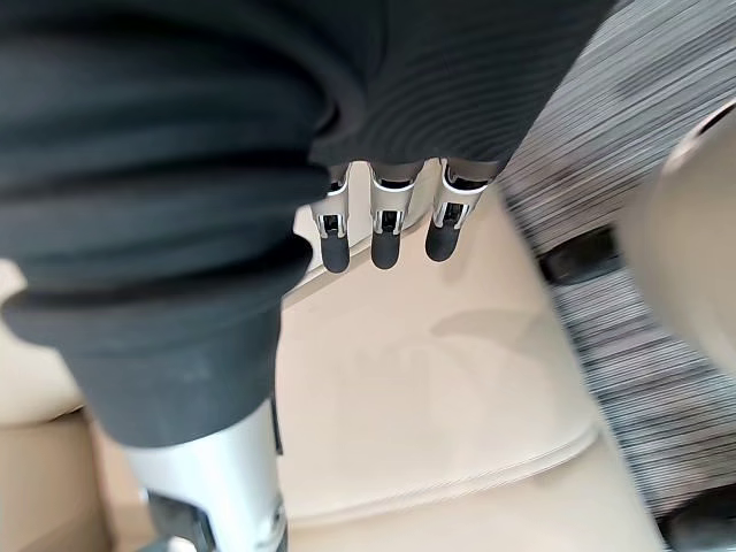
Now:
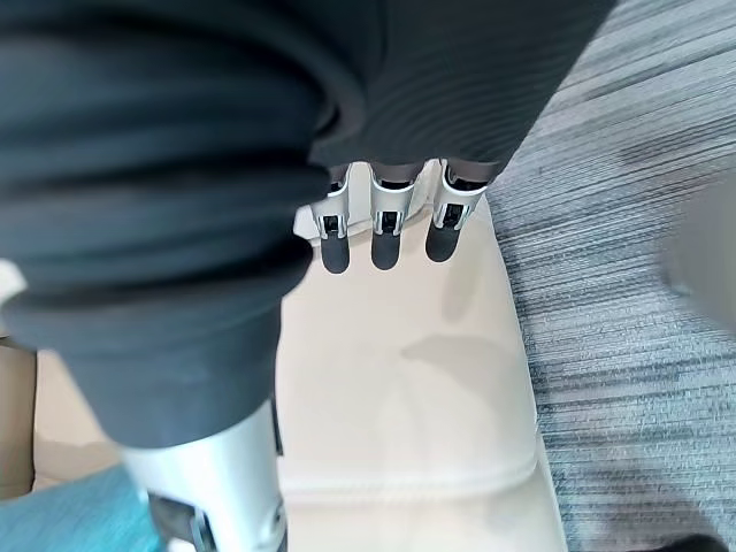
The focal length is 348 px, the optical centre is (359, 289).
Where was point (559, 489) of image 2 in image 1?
[621, 443]
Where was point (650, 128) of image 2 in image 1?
[633, 65]
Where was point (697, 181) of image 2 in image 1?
[693, 105]
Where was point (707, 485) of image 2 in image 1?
out of view
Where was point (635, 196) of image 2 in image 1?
[634, 135]
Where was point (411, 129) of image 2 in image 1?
on the gripper
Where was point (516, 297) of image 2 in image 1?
[538, 262]
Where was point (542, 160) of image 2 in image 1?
hidden
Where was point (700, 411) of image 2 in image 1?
out of view
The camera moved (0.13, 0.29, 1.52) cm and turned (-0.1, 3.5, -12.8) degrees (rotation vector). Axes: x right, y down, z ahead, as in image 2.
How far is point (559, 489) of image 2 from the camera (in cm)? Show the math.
Same point in image 1: (621, 443)
Lens distortion: small
Corrected for the turn = (621, 443) rotated by (0.1, -3.5, 12.8) degrees = (551, 486)
Disparity in x = 551 - 559 = -8 px, too small to triangulate
Depth ≈ 51.0 cm
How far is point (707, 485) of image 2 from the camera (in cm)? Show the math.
Same point in image 1: out of view, so can't triangulate
Depth ≈ 44.2 cm
